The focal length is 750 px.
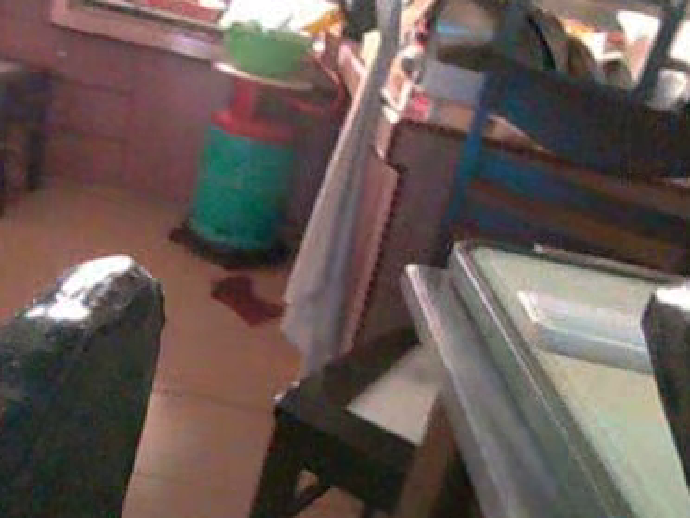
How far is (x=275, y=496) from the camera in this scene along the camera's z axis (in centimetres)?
87.9

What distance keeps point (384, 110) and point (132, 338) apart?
1.193 meters

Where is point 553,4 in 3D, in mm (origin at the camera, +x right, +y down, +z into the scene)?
(344, -420, 1250)

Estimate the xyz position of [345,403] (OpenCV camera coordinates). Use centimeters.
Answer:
(0.1, 17.0, 88.9)

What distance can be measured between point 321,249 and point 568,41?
541mm

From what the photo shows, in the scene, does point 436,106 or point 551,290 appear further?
point 436,106

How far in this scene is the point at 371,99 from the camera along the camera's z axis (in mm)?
1289

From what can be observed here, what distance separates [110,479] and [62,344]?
0.059 ft

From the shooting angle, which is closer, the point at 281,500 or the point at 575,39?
the point at 281,500

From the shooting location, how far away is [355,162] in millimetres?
1322

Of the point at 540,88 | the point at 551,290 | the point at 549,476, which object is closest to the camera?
the point at 549,476

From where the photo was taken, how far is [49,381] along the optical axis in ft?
0.223

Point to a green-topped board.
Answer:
(611, 392)

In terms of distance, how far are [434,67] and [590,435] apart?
94.6 cm

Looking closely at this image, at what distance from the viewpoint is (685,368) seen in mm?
92

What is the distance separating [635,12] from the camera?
3.843 feet

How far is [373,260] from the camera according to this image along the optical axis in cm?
121.7

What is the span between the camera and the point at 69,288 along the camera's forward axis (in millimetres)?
87
